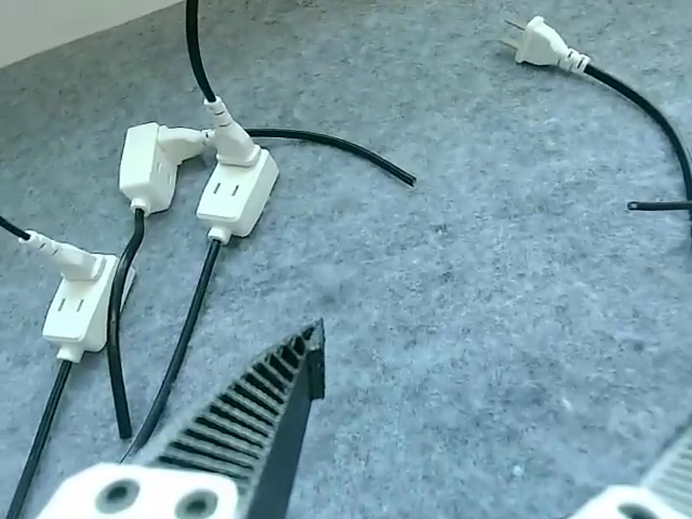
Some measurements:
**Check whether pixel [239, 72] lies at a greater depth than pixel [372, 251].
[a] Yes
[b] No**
a

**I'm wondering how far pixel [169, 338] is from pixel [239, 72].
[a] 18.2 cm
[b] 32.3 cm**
a

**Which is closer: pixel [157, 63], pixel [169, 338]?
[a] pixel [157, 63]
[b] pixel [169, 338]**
b

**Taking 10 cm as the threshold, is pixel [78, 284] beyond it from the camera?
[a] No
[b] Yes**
b

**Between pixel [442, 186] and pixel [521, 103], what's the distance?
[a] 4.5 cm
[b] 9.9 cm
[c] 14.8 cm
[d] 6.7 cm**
d

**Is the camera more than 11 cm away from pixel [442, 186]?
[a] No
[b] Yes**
b

